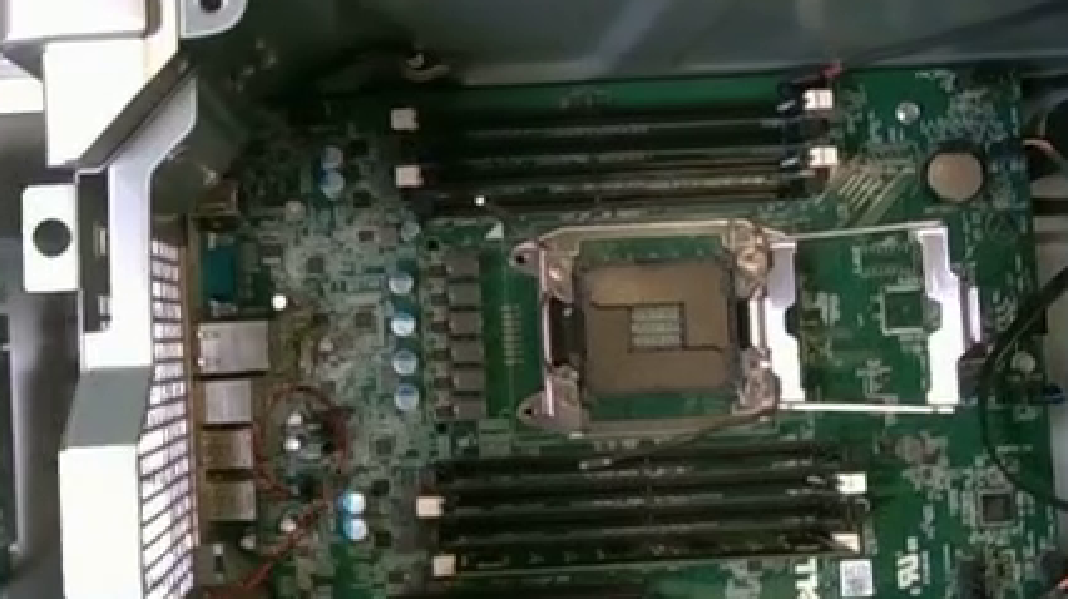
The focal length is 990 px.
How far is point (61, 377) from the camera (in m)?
0.376
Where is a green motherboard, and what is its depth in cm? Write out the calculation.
Location: (445, 249)
Opposite edges: (257, 476), (984, 457)
Size in pixels = √((984 − 257)² + (476 − 457)²) = 727 px
Real size ≈ 26.4 cm
Depth = focal length × real size ÷ size in pixels = 990 × 26.4 ÷ 727 = 36.0 cm
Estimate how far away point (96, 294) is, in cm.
22.6
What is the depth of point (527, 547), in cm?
35.1
